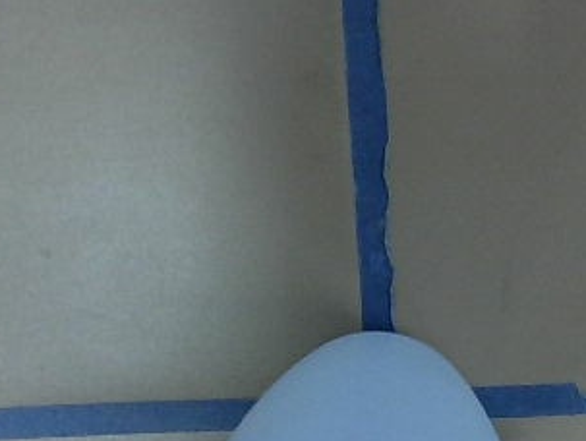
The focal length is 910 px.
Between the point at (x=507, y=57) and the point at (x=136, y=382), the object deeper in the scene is the point at (x=136, y=382).
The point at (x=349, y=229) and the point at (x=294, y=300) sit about 2.8 cm from each other.
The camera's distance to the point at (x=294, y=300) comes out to 27.7 cm.
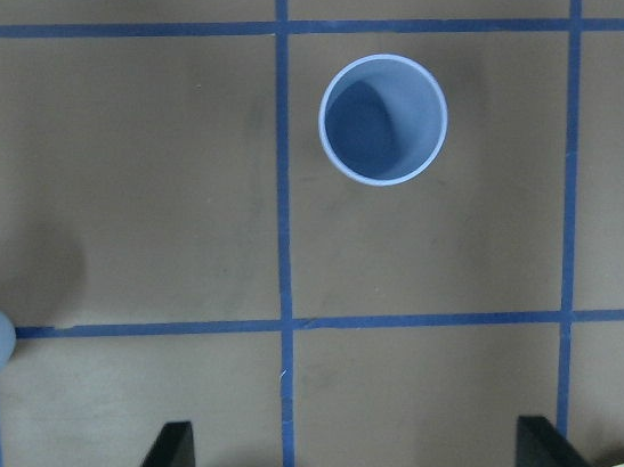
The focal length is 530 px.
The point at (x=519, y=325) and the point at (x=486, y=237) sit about 8.1 cm from each other.
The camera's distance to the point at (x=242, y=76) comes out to 41.6 cm.
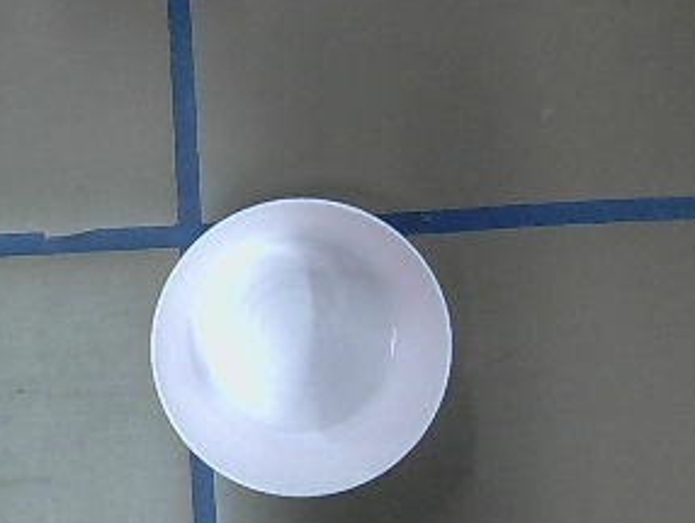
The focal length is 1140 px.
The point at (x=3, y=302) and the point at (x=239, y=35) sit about 15.2 cm from each other.
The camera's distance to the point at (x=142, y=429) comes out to 48.6 cm.
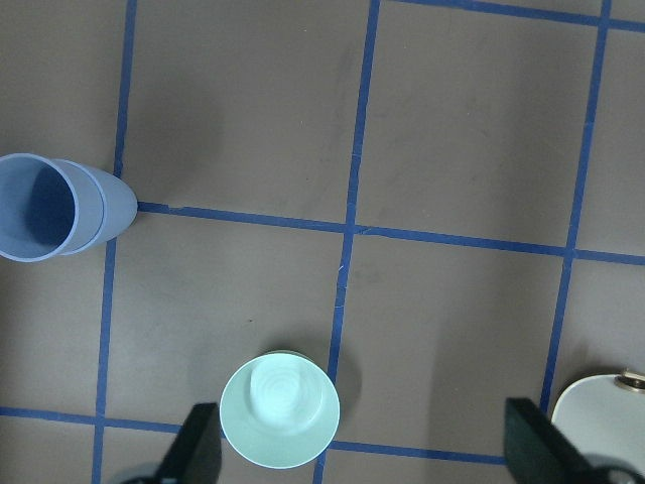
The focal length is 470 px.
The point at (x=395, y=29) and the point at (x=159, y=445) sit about 50.3 cm from each other.
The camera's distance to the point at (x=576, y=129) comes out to 48.2 cm.
